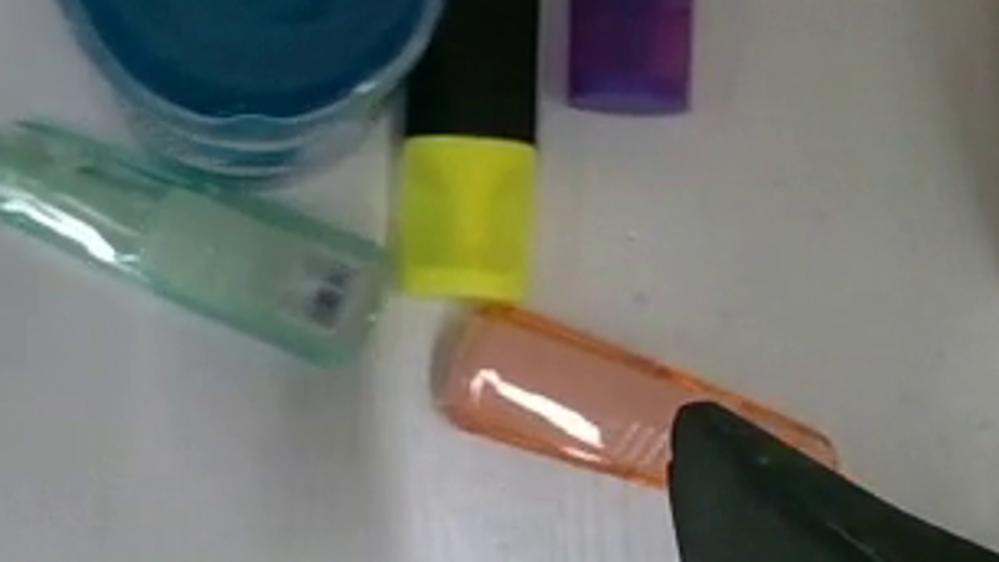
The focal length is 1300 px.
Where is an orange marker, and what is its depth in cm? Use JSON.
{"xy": [628, 406], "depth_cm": 26.1}
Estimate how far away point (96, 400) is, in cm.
26.3
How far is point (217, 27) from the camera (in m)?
0.202
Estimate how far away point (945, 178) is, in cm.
28.4
